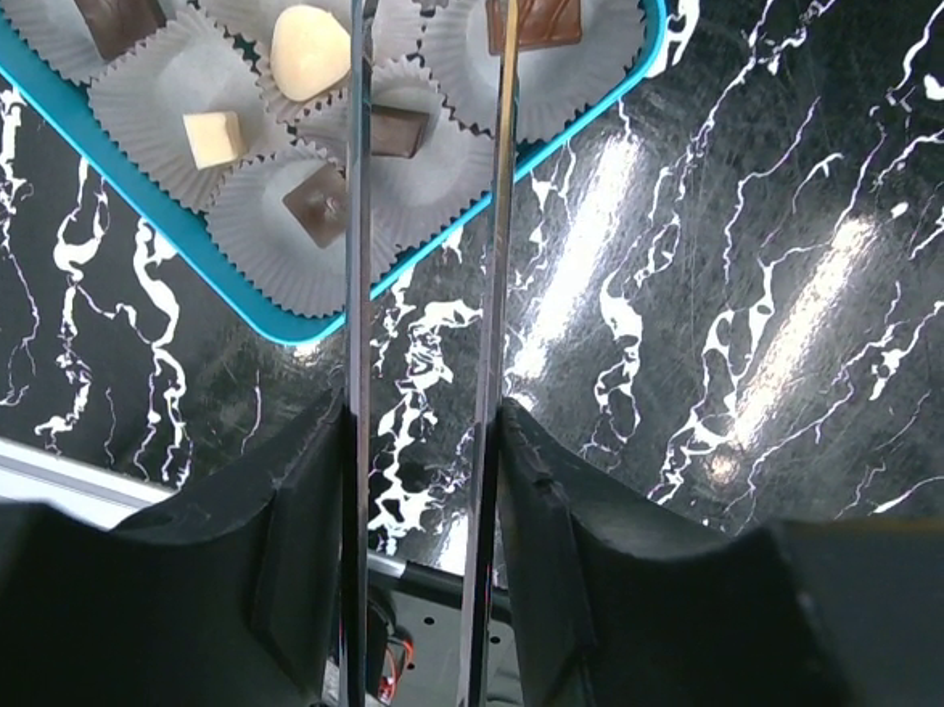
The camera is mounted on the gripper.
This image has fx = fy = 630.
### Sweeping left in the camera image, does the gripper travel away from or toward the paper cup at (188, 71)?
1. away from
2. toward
2

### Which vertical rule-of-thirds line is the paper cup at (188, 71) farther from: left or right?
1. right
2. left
1

